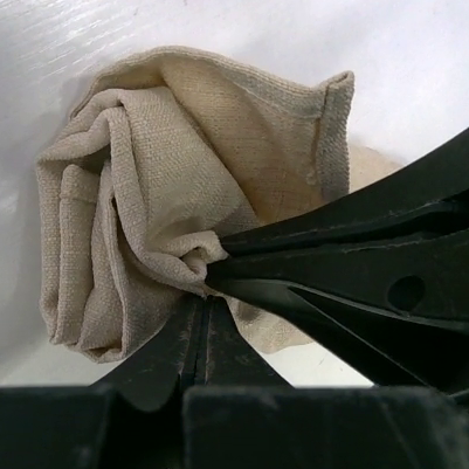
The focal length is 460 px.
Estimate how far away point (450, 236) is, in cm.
8.2
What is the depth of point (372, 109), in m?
0.250
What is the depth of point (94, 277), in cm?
13.6
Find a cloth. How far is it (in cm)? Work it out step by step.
Position in the image: (190, 146)
Endpoints: (102, 73), (222, 235)
Size in pixels = √((222 − 102)² + (235 − 73)²) = 202 px
True size ≈ 6.0 cm
Depth = focal length × true size / size in pixels = 460 × 6.0 / 202 = 13.7 cm
